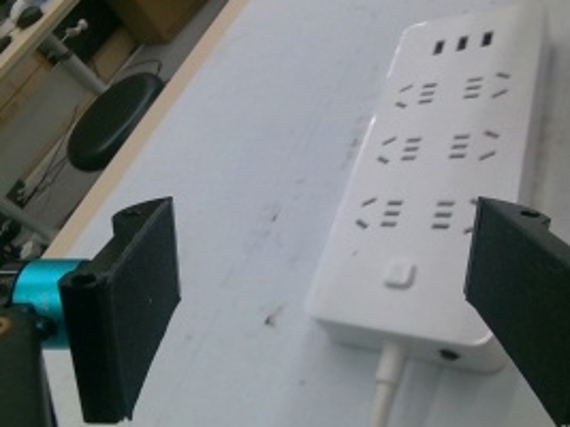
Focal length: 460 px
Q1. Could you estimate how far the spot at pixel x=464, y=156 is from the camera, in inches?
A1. 9.0 in

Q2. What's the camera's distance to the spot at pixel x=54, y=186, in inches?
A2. 84.0 in

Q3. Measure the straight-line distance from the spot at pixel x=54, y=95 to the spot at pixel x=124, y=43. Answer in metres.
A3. 0.994 m

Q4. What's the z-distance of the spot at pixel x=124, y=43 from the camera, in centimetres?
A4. 269.7 cm

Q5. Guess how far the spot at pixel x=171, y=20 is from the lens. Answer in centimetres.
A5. 258.1 cm

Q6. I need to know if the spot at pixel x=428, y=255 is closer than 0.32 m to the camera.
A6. Yes

